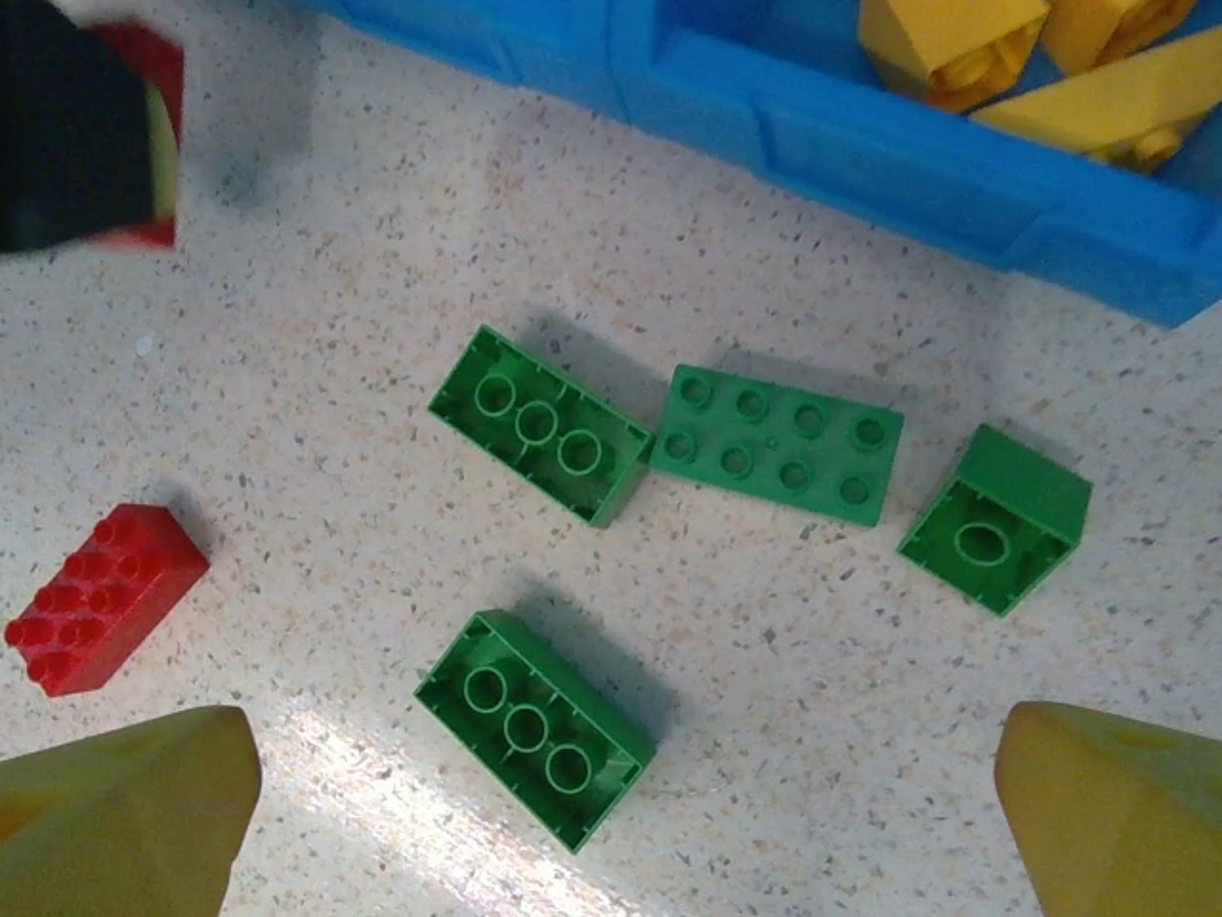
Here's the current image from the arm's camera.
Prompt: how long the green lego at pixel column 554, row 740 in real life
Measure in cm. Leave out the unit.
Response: 6.4

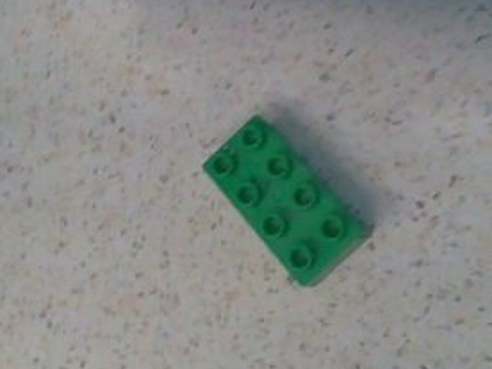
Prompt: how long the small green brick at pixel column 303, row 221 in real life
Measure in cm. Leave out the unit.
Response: 6.5

